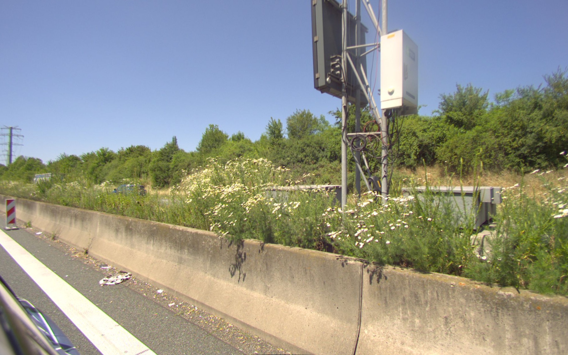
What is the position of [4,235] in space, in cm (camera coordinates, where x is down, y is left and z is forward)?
(168, 810, 870)

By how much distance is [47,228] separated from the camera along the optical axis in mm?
8496

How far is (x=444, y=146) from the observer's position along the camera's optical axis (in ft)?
76.3

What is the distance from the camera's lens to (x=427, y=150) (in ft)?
86.5

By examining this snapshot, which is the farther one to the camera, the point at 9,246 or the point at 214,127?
the point at 214,127

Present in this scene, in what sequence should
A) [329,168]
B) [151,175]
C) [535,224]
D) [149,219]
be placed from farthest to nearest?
[151,175] → [329,168] → [149,219] → [535,224]

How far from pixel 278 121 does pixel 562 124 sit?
28990mm

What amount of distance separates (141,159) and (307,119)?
3834 cm

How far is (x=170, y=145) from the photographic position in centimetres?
5693

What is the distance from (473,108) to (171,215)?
2730 cm

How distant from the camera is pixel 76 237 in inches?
264

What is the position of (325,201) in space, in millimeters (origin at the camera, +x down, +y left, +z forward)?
(236, -448, 2886)

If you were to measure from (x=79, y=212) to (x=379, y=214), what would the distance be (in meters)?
6.83

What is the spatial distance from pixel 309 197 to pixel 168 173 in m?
51.0

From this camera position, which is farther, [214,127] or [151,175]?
[214,127]

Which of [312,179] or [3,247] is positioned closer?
[312,179]

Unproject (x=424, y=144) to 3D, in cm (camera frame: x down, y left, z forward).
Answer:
(-266, -1239, 2518)

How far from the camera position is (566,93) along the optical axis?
20161 mm

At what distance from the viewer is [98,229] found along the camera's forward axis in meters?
6.16

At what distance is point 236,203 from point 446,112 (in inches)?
1128

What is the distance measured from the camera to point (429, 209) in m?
2.38

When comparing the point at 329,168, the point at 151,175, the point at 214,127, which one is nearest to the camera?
the point at 329,168

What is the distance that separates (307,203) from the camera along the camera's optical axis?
3024 millimetres
